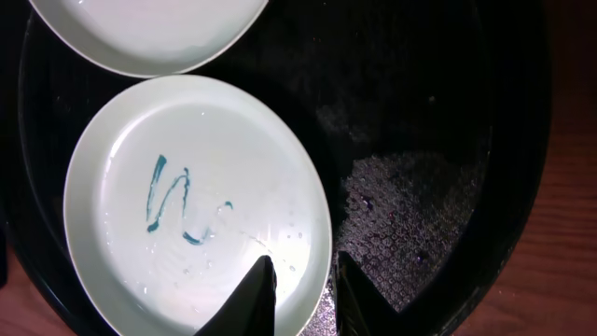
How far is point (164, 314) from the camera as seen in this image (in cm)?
21.1

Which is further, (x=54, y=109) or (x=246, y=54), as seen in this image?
(x=54, y=109)

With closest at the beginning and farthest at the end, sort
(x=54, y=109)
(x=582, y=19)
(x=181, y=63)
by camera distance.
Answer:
(x=582, y=19) → (x=181, y=63) → (x=54, y=109)

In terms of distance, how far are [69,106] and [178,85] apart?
9.8 centimetres

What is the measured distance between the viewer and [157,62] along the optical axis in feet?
0.628

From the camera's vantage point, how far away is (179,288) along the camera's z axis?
0.672 ft

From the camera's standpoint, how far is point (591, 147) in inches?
5.73

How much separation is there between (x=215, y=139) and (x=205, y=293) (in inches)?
4.02

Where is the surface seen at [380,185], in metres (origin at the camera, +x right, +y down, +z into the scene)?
(0.046, 0.010, 0.166)

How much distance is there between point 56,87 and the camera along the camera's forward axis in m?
0.218

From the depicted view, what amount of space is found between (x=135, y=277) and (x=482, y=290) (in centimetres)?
21.8

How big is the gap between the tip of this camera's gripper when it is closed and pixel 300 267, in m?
0.089

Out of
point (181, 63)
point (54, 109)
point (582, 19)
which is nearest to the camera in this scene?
point (582, 19)

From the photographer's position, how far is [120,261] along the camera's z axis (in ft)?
0.705

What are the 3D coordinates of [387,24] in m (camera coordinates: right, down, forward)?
(0.048, -0.074, 0.157)

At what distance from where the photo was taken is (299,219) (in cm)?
17.8

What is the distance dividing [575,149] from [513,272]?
6.9 cm

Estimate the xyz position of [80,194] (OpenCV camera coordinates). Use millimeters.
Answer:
(-145, 19, 203)

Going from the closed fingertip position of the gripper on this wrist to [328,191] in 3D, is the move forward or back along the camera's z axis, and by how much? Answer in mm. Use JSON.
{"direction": "forward", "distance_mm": 80}

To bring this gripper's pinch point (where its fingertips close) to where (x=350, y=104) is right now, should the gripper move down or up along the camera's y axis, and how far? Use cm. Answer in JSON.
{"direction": "up", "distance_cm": 6.9}

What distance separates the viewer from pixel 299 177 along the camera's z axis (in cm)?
17.5

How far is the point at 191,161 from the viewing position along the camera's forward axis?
0.633 ft

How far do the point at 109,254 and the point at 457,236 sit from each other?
228 millimetres

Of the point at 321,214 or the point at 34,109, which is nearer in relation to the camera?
the point at 321,214

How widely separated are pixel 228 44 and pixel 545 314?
0.221 metres

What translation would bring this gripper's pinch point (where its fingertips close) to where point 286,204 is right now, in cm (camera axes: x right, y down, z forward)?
(-0.5, -1.2, 8.4)

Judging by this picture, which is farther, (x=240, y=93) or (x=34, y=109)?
(x=34, y=109)
